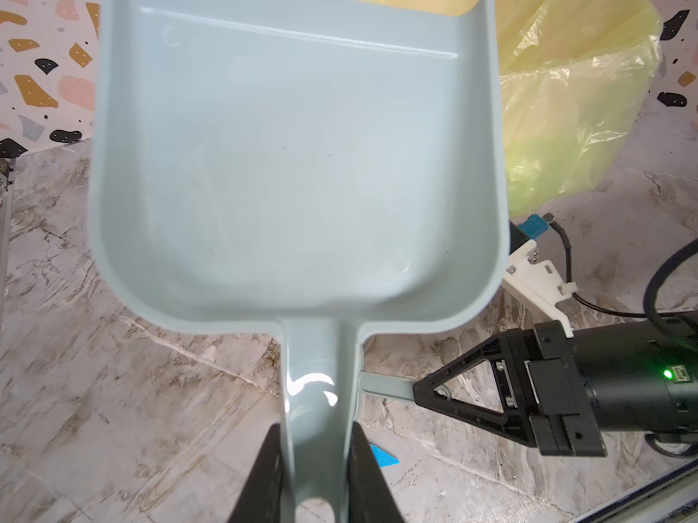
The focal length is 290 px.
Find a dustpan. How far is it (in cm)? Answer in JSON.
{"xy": [296, 158], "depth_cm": 10.6}
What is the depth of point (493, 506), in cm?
29.8
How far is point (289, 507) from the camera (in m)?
0.076
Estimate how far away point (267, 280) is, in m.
0.103
